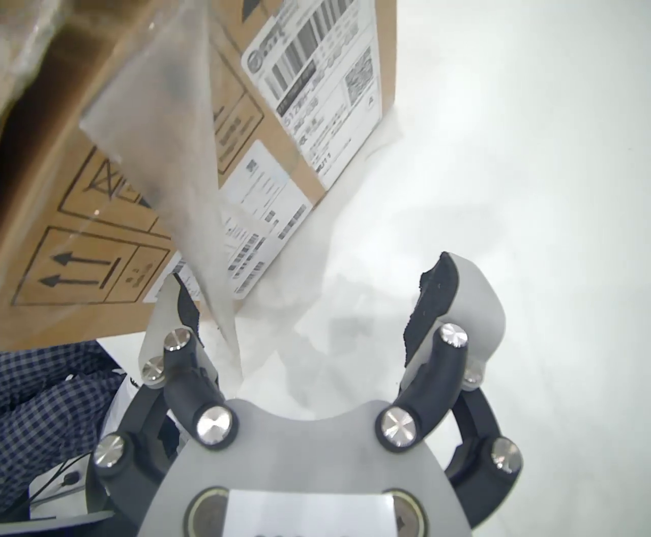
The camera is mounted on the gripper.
How far into the scene is the point at (259, 85), counting from the camera (centimeters)?
Answer:
10.2
Find which of the point at (473, 339) and the point at (366, 208) lies farther from the camera.
Answer:
point at (366, 208)
46cm: is the point at (262, 326) farther than that from the camera?
Answer:
No.
